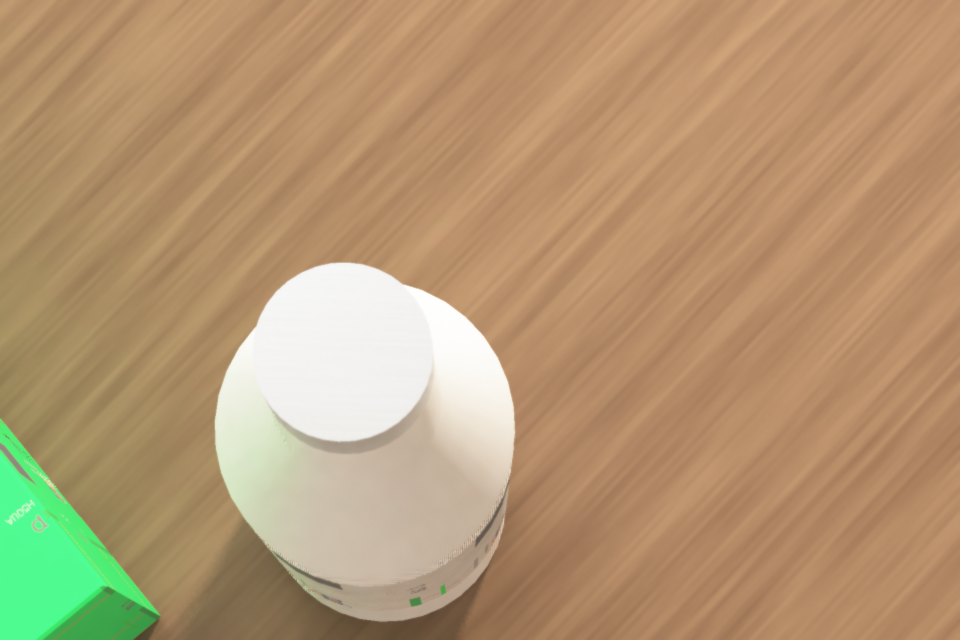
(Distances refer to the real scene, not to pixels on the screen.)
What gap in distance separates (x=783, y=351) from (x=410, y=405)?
252 millimetres

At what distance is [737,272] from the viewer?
68.1cm

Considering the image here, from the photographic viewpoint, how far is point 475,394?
1.687 ft

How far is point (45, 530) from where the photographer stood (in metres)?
0.568

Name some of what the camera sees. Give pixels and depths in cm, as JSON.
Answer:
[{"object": "bottle", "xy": [368, 442], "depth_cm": 44.6}]

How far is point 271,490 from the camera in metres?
0.512

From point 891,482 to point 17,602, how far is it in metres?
0.228

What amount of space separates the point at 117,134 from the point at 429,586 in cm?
16.8

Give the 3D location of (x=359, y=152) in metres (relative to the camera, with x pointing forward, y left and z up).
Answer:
(0.686, 0.031, 0.043)

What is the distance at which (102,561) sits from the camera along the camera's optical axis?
614 millimetres

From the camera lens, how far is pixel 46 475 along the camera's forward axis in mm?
670

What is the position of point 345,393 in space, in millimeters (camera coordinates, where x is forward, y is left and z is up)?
(442, 22, -12)

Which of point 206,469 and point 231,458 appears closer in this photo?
point 231,458

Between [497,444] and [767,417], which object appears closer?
[497,444]

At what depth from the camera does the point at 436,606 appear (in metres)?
0.654

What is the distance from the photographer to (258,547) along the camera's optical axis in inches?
26.31

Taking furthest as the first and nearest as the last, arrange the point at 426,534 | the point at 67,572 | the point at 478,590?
1. the point at 478,590
2. the point at 67,572
3. the point at 426,534
